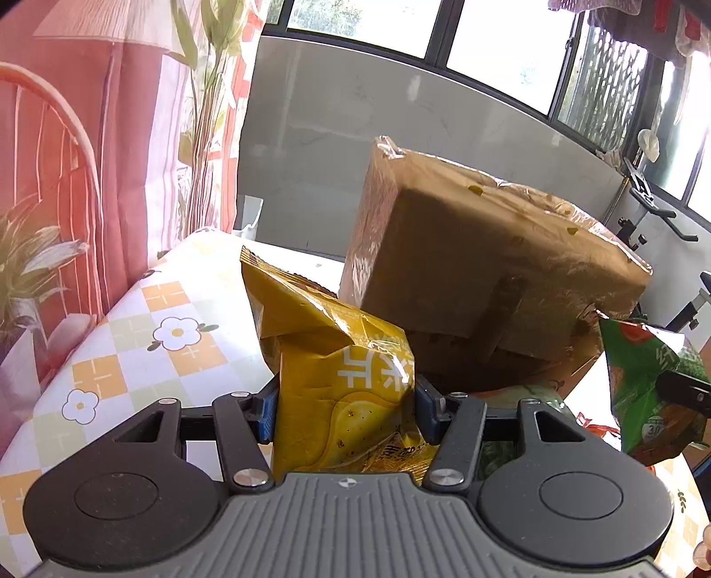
distance camera to pixel <384, 86>: 1199mm.
pixel <416, 116> camera distance: 1282mm.
pixel <129, 69> to pixel <389, 343> dist: 397mm.
nearer item, pixel <302, 54> vs pixel <468, 465>: Pixel <468, 465>.
pixel <389, 343> camera distance: 128mm.
pixel <429, 127> depth value: 1314mm.
